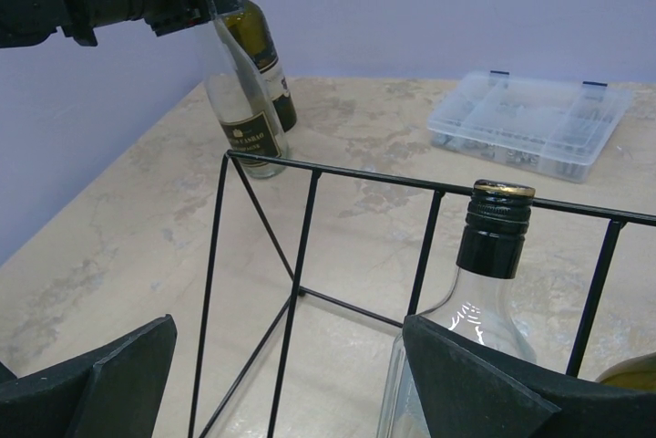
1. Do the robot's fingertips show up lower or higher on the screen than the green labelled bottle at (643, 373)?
higher
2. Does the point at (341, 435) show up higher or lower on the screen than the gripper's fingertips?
lower
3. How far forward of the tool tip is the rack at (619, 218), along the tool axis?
5.3 centimetres
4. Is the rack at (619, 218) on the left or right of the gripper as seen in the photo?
right
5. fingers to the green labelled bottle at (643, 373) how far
16.1 centimetres
